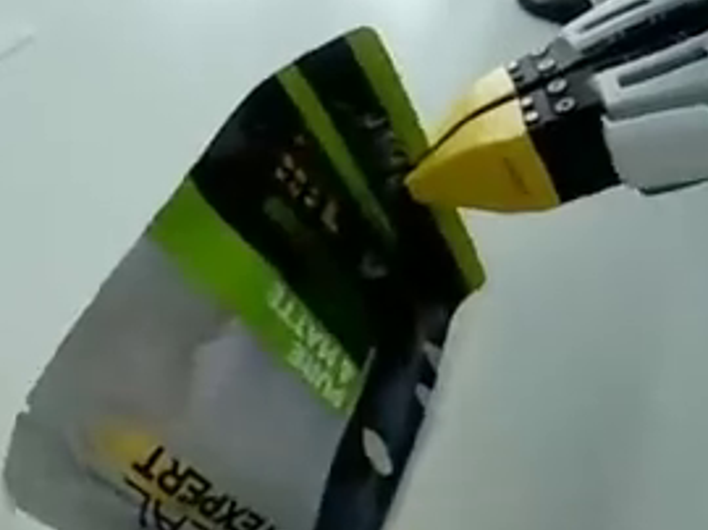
Q1. Which lies at the greater depth: the soft pouch near (253,358) or point (462,203)?
A1. Point (462,203)

Q2. What is the distance between the camera and point (557,145)?
A2. 5.4 in

Q3. What's the range from the camera to point (683,266)?
A3. 12.7 in

Q4. Is it the case that point (546,3) is closer to the camera than point (87,205)?
A4. No

Q5. What is the depth value of point (72,428)?
A5. 3.6 in

